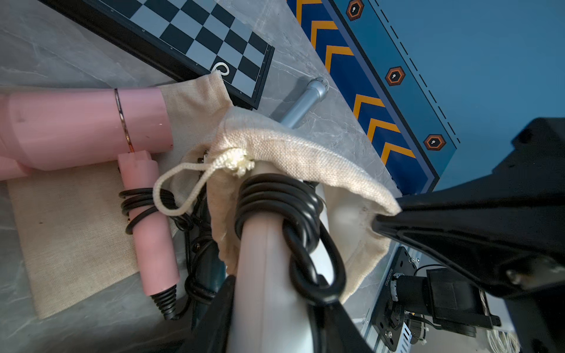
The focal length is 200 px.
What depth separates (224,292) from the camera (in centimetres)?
8.0

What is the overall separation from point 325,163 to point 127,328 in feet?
0.815

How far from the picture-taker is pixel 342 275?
0.079m

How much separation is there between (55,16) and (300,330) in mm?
406

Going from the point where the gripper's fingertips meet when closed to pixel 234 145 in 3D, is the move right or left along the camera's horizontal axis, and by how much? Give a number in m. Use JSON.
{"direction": "left", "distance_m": 0.022}

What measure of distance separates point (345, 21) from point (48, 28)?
0.606m

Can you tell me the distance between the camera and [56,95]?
16.9 cm

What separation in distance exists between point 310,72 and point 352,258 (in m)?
0.475

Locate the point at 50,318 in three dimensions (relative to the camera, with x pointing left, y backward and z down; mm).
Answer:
(198, -173, 119)

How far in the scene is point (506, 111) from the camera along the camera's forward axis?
1.395 ft

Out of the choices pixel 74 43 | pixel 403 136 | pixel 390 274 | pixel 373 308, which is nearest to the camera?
pixel 74 43

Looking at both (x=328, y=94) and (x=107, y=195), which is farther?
(x=328, y=94)

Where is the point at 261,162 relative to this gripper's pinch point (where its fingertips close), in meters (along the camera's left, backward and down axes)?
(0.008, -0.012, -0.056)

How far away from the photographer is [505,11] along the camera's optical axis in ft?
1.229

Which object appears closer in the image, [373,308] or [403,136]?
[373,308]

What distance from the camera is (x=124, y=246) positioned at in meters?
0.210

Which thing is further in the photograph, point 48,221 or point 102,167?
point 102,167

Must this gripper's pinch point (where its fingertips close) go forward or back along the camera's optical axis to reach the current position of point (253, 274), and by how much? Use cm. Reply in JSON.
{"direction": "back", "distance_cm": 1.8}

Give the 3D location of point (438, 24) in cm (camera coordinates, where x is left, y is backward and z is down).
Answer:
(-36.0, -43.8, -30.9)

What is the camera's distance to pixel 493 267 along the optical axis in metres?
0.104

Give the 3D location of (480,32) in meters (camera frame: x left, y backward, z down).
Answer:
(-0.418, -0.405, -0.271)

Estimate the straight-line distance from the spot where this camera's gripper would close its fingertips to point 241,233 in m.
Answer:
0.029

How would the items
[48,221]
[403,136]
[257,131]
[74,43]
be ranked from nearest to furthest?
[257,131] → [48,221] → [74,43] → [403,136]

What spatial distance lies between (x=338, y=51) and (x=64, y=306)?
72.1 centimetres

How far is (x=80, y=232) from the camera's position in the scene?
19.6 cm

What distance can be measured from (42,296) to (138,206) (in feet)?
0.335

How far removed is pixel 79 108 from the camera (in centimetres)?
17.2
